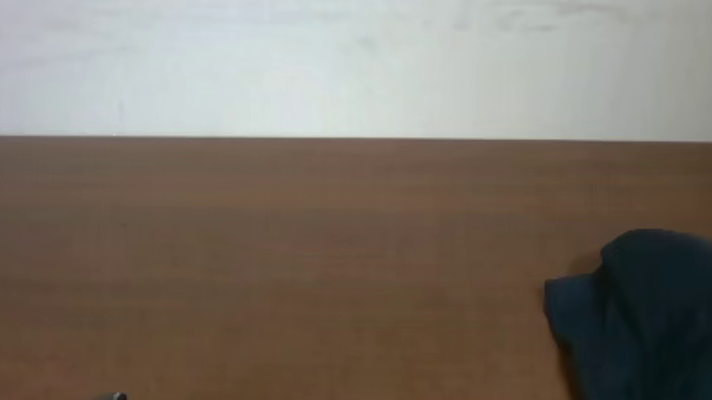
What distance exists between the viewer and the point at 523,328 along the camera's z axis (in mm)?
363

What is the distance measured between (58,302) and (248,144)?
0.263 m

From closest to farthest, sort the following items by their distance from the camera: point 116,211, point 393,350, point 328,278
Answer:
point 393,350
point 328,278
point 116,211

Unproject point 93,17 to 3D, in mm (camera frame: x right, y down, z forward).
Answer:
(-253, -178, 617)

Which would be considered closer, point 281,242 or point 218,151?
point 281,242

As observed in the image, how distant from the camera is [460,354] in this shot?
34.8cm

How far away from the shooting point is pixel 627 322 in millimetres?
335

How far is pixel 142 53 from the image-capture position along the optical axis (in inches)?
24.68

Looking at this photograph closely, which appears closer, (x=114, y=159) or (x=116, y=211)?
(x=116, y=211)

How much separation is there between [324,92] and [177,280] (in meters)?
0.265

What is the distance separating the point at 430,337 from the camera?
0.363 metres

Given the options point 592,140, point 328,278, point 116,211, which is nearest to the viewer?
point 328,278

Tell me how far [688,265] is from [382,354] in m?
0.190

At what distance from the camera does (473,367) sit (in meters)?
0.338

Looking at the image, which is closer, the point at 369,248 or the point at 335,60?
the point at 369,248

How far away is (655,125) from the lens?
0.585 m

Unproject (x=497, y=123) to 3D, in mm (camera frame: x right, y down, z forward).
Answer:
(146, -78, 608)

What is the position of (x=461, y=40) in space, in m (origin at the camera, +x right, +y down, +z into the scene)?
(0.103, -0.154, 0.574)

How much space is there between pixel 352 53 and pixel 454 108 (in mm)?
116

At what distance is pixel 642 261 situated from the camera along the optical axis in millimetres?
353

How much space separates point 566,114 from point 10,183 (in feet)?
1.753

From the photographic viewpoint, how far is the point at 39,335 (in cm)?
39.3

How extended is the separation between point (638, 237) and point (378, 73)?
0.319m
